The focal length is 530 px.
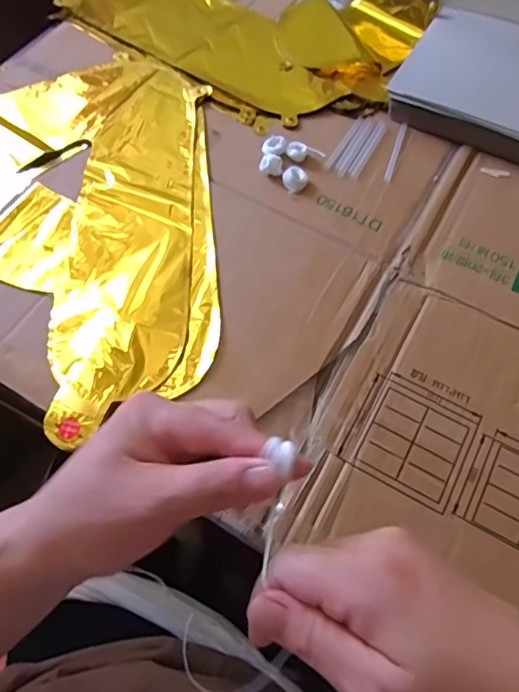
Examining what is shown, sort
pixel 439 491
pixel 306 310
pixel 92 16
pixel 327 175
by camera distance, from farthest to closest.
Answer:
1. pixel 92 16
2. pixel 327 175
3. pixel 306 310
4. pixel 439 491

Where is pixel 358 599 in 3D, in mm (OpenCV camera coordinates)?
(37, 93, 197)

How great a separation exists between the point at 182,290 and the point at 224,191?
11.7 centimetres

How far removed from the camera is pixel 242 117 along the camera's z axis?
535mm

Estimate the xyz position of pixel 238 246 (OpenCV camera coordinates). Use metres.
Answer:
(-0.019, -0.088, 0.462)

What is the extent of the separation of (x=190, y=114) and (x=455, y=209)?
0.916 feet

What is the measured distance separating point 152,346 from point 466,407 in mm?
243

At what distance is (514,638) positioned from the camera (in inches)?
7.70

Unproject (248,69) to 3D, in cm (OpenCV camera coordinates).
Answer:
(-1.2, -29.9, 55.9)

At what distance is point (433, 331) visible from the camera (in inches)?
16.63

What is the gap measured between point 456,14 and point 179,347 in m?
0.496

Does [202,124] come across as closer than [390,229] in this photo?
No

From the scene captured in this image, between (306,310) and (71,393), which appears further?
(306,310)

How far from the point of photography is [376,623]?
193 mm

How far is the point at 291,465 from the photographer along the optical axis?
0.231 meters

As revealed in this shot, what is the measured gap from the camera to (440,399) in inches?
15.72

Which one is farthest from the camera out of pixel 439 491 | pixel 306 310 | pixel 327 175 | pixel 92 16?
pixel 92 16

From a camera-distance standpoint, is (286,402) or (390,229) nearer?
(286,402)

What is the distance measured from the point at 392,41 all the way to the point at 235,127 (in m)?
0.265

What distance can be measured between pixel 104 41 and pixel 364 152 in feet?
1.123

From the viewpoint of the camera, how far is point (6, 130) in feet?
1.704

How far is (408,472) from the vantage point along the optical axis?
0.377m

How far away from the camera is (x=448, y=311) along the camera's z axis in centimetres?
43.0
